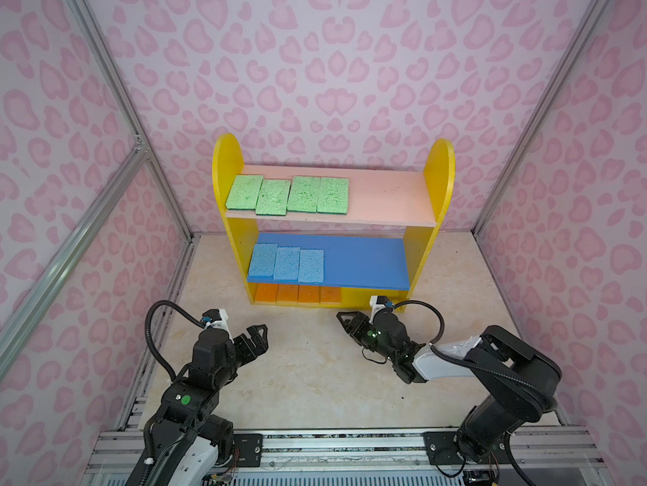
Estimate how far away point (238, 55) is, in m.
0.799
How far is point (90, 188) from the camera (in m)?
0.757
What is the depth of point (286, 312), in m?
1.002
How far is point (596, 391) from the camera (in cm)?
75.7
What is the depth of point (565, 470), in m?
0.734
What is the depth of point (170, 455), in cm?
47.4
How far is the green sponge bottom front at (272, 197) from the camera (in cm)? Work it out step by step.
Physical span ≈ 7.1 cm
Edge pixels: (257, 197), (287, 197)
Span in the image = 287 - 257 = 30 px
Focal length ≈ 300 px
Distance = focal length · physical span / span in the image = 300 · 7.1 / 30 = 71.0 cm
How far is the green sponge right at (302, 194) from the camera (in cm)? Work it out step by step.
Physical span ≈ 7.5 cm
Edge pixels: (287, 191), (318, 196)
Span in the image = √((318 - 287)² + (196 - 191)²) = 31 px
Distance = focal length · physical span / span in the image = 300 · 7.5 / 31 = 72.6 cm
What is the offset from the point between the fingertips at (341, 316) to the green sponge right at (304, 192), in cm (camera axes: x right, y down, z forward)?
-10.3, -33.1, -16.7
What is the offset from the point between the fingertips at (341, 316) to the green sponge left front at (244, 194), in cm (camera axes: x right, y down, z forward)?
-24.4, -32.3, -17.5
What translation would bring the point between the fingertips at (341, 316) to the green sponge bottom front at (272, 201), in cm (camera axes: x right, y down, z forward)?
-17.7, -30.6, -18.5
